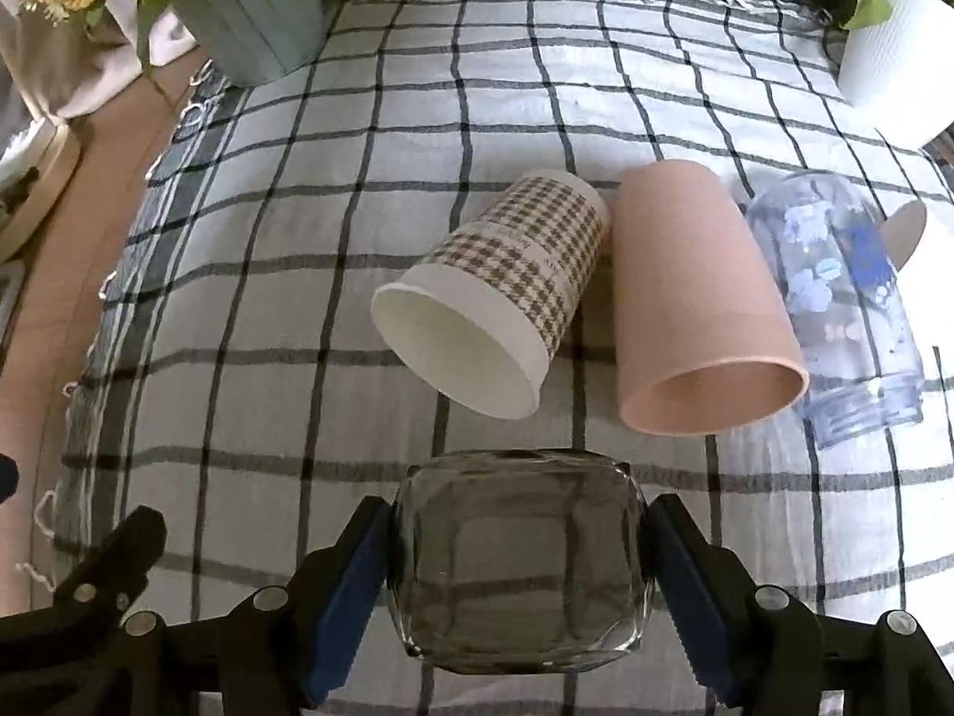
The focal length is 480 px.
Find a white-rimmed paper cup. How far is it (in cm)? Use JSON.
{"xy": [479, 317], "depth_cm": 14.6}
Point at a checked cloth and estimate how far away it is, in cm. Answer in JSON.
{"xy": [241, 397], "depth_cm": 20.8}
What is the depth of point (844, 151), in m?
0.274
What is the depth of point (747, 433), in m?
0.202
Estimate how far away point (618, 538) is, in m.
0.099
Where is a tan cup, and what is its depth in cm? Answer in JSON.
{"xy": [708, 352], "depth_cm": 14.2}
